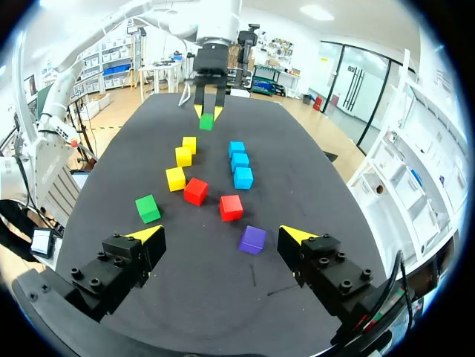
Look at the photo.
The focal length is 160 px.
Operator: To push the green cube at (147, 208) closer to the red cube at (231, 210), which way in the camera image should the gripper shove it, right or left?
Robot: Right.
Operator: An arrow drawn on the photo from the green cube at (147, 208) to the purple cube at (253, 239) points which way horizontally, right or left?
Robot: Right.
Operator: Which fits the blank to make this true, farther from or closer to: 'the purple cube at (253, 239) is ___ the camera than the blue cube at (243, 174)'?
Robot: Closer to.
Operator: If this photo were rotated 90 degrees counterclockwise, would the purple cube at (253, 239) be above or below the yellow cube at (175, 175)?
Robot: Above.
